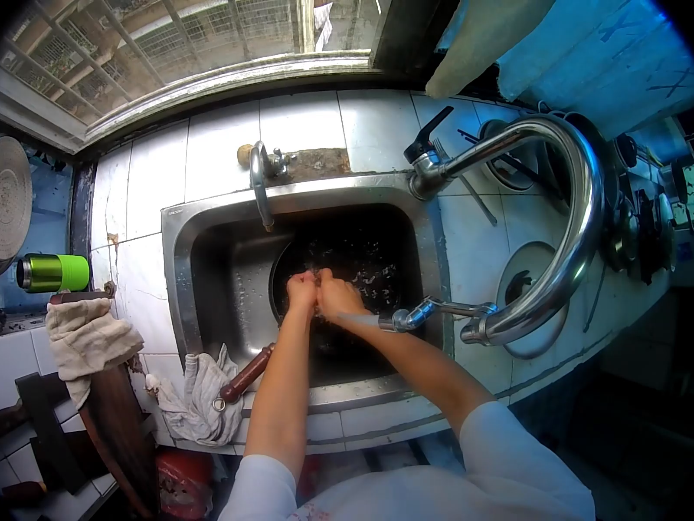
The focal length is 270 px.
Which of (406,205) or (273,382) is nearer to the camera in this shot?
(273,382)

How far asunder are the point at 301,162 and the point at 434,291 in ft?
1.053

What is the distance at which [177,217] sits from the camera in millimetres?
406

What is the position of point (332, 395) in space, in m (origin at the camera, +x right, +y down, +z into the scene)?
(-0.024, 0.242, 0.437)

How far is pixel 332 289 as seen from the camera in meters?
0.469

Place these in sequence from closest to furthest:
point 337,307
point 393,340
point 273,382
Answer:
point 273,382 → point 393,340 → point 337,307

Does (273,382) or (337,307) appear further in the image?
(337,307)

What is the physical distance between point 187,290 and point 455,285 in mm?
486

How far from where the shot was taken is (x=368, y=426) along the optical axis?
43.6cm

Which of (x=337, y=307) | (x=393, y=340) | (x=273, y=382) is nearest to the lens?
(x=273, y=382)

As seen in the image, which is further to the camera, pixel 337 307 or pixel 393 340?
pixel 337 307

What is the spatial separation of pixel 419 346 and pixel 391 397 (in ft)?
0.462

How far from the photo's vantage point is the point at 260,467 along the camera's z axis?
0.219m

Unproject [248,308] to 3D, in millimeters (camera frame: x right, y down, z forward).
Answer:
(-245, 120, 628)

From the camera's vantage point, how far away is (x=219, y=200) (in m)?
0.419

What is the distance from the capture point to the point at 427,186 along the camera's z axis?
41.1 cm

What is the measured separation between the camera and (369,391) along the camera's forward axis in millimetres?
439

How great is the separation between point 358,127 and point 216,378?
525mm

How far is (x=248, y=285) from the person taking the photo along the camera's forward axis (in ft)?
2.070

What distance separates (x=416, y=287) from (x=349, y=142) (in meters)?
0.292

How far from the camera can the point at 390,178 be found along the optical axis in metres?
0.444

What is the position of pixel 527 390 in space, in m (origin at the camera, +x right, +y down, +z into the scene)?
(0.430, 0.303, 0.470)

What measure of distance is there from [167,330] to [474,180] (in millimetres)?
649
